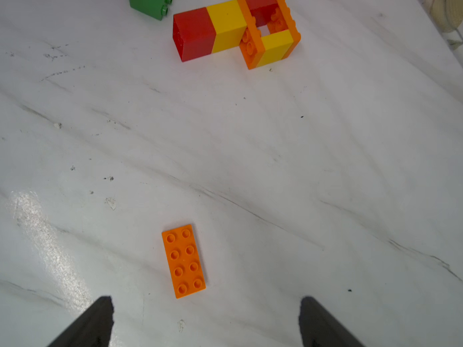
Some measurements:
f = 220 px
Would the small green brick located at (150, 8) be on the left or right hand side of a person facing the camera head-on?
Right.
Suppose a fan blew on the small green brick located at (150, 8) from the side that faces away from the centre of the picture. Which way would it get pushed, right or left?
Right.
